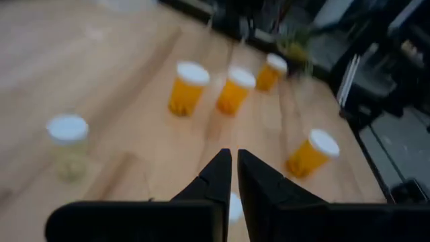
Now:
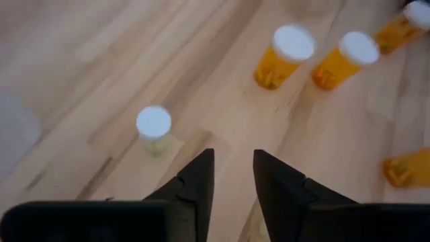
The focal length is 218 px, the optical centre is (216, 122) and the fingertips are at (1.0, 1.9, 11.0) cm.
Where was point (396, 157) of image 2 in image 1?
[292, 154]
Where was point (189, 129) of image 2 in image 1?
[108, 153]
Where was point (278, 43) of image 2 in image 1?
[182, 72]
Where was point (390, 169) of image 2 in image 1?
[291, 165]
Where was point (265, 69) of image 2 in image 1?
[176, 97]
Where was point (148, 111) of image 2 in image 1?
[62, 119]
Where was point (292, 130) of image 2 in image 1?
[208, 146]
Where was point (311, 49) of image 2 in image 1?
[208, 76]
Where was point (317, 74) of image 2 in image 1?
[220, 102]
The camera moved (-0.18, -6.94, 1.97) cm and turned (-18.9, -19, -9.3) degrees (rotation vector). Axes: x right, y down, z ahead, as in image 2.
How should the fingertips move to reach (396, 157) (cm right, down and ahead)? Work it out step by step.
In image 1: (292, 154)
Lens distortion: small
Without the rotation = (292, 154) rotated by (18.9, 19, 9.3) degrees = (386, 101)
Shift in y = 101 − 157 = -56 px
Pixels from centre = 101 − 122 = -21 px
Depth = (focal length × move down − pixels from centre × move ahead) / shift = (218 × (-6.94) − (-21) × 1.97) / (-56) = (-1512.92 − (-41.37)) / (-56) = -1471.55 / (-56) = 26.3 cm
Right of the camera ≈ 22.0 cm
Down from the camera ≈ 4.3 cm
Offset = (right, down, depth) − fingertips = (22.0, 4.3, 26.3) − (1.0, 1.9, 11.0) = (21.0, 2.4, 15.3) cm
Is that point where the fingertips would close? no
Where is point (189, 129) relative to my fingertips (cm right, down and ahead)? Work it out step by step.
In image 1: (108, 153)
Lens distortion: small
Without the rotation = (108, 153) rotated by (18.9, 19, 9.3) degrees = (189, 70)
Shift in y = 70 − 129 = -59 px
Pixels from centre = 70 − 122 = -52 px
Depth = (focal length × move down − pixels from centre × move ahead) / shift = (218 × (-6.94) − (-52) × 1.97) / (-59) = (-1512.92 − (-102.44)) / (-59) = -1410.48 / (-59) = 23.9 cm
Right of the camera = (x − centre x) × depth / focal length = (189 − 216) × 23.9 / 218 = -3.0 cm
Down from the camera = (y − centre y) × depth / focal length = (129 − 122) × 23.9 / 218 = 0.8 cm
Offset = (right, down, depth) − fingertips = (-3.0, 0.8, 23.9) − (1.0, 1.9, 11.0) = (-4.0, -1.1, 12.9) cm
Is that point where the fingertips would close? no
